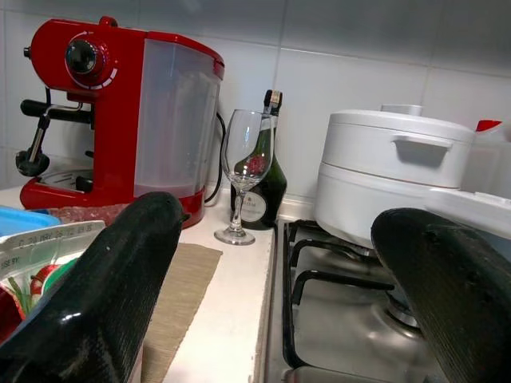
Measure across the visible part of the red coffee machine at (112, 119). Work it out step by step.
Actual size: about 32.9 cm
Endpoints: (21, 107), (213, 133)
Size in the image = sqrt((213 - 21)^2 + (133 - 107)^2) = 194 px
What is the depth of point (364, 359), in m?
0.264
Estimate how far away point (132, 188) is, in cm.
45.2
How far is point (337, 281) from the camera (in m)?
0.315
